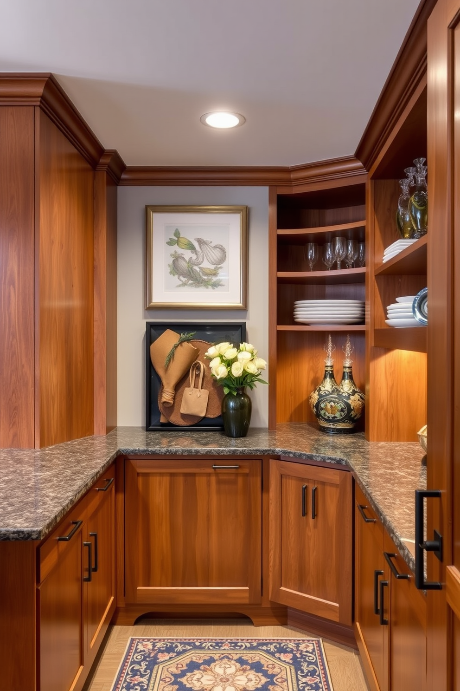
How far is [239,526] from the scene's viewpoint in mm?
2576

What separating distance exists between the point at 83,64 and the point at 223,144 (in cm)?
88

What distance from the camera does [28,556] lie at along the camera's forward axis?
146 cm

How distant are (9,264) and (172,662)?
1822 mm

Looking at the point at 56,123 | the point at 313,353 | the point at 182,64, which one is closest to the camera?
the point at 182,64

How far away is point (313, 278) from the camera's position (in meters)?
2.97

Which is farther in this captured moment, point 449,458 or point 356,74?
point 356,74

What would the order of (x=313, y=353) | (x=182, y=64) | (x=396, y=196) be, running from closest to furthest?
(x=182, y=64)
(x=396, y=196)
(x=313, y=353)

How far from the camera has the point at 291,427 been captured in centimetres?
305

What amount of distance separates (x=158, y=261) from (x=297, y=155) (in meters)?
0.95

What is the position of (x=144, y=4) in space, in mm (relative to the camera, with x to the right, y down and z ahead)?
(-251, -1001, 1553)

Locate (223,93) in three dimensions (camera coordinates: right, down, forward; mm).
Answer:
(-25, -998, 2096)

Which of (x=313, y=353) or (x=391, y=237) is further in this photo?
(x=313, y=353)

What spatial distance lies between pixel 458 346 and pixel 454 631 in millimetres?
554

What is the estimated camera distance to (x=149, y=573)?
257 centimetres

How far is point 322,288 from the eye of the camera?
3223mm

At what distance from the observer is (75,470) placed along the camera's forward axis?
2.01 metres

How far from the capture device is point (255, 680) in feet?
7.06

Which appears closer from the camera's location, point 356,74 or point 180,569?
point 356,74

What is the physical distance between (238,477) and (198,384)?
640 mm

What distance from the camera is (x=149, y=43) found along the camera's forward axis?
1749 millimetres

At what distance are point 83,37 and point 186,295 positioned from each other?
152cm

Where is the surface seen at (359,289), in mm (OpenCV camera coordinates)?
(772, -336, 3148)
